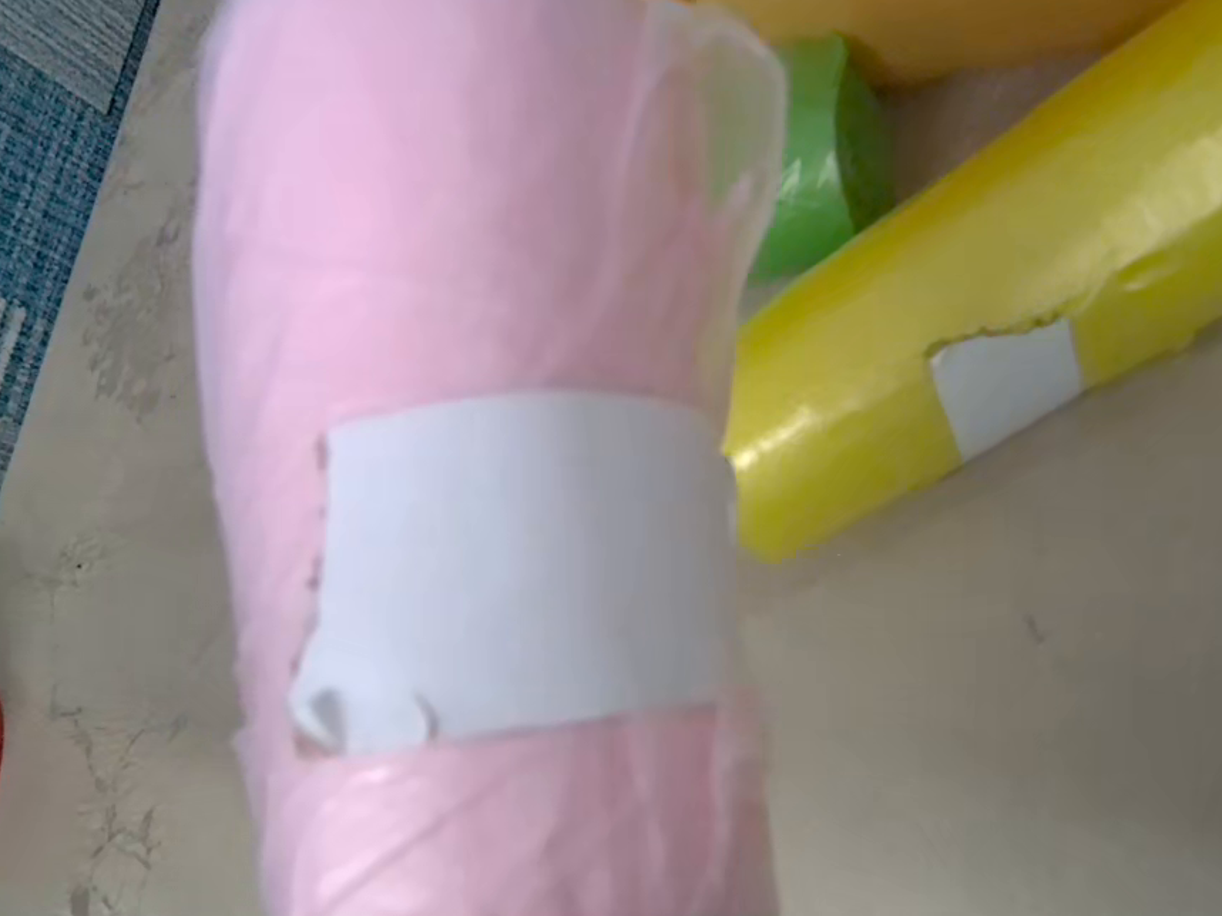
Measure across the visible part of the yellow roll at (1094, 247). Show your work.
Real size ≈ 4.9 cm
Edges: (1014, 127), (1165, 354)
Size in the image = sqrt((1165 - 1014)^2 + (354 - 127)^2) = 273 px
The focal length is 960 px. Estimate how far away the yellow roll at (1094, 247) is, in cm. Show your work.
Depth = focal length * real size / size in the image = 960 * 4.9 / 273 = 17.2 cm
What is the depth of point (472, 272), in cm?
7.4
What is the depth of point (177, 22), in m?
0.59
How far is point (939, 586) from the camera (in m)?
0.21
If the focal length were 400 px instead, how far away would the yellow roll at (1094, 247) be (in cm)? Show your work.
Depth = focal length * real size / size in the image = 400 * 4.9 / 273 = 7.2 cm
